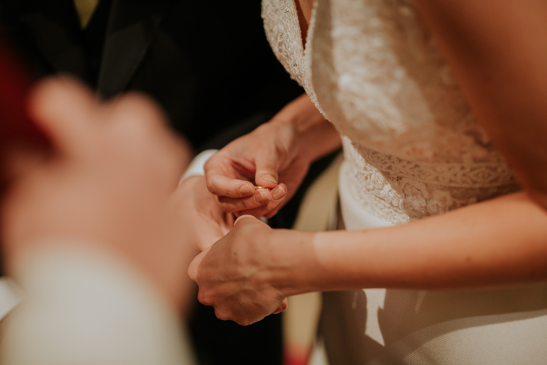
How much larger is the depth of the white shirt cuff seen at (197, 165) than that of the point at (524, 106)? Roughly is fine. About 221 millimetres further away.
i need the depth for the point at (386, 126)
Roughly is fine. 196 millimetres or so.
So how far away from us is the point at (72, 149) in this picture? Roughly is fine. It's roughly 371 millimetres from the lens.
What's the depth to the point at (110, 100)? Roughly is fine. It's about 441 millimetres away.
